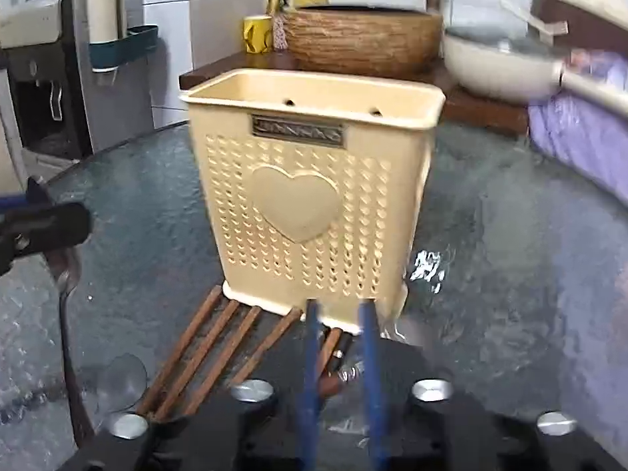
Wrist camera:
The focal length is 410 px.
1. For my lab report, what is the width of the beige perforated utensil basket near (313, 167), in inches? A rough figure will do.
Probably around 5 inches.
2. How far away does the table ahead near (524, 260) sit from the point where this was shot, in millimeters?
About 353 millimeters.
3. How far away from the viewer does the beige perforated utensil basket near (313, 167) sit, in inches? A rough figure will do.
Roughly 9 inches.
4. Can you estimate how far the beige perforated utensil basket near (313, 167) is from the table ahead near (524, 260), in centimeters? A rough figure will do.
Somewhere around 24 centimeters.
